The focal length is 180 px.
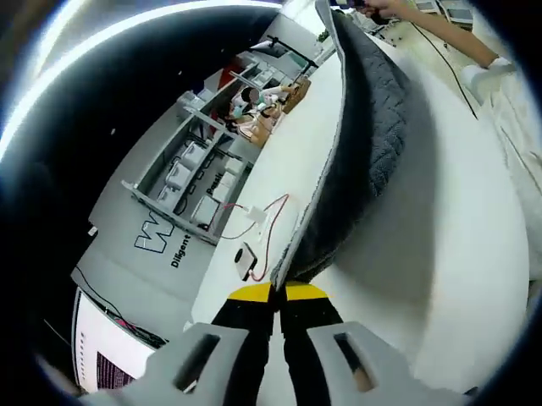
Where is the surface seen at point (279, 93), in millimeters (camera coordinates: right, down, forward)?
(74, -1419, 2020)

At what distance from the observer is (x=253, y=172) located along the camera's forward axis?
1.200 meters

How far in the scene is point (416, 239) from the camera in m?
0.150

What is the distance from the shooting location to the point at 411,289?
0.413ft

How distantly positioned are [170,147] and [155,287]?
6.477 ft

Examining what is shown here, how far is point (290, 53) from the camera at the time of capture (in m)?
1.576

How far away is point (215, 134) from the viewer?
9.948ft

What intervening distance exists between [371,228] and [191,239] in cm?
266.2

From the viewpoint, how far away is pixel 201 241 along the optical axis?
251.3 cm

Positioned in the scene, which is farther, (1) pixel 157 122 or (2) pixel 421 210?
(1) pixel 157 122

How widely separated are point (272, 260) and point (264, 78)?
431.3 cm

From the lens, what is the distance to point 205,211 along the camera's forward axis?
2.297 metres

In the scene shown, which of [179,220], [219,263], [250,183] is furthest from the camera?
[179,220]

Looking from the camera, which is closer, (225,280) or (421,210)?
(421,210)

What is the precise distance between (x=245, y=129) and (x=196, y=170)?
0.949 metres

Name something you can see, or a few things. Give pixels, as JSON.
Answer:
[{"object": "dark grey towel", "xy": [364, 153]}, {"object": "white table", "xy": [440, 279]}]

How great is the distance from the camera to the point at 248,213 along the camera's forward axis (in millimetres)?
555

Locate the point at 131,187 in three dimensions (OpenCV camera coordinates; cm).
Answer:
(-166.5, -17.6, 159.5)
